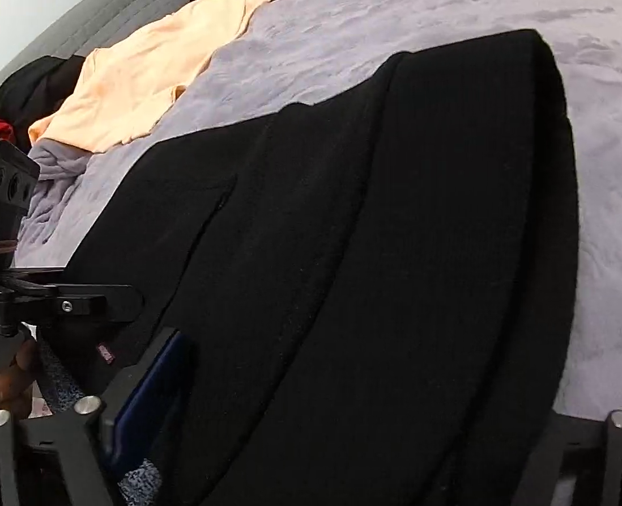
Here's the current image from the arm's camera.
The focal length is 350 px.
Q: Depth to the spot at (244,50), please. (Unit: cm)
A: About 44 cm.
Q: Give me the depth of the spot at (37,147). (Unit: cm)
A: About 59 cm.
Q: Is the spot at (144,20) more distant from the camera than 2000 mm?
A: No.
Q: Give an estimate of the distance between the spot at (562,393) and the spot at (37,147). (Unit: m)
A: About 0.91 m.
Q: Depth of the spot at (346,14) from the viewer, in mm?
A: About 336 mm.
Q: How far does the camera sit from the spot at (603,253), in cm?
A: About 9 cm.
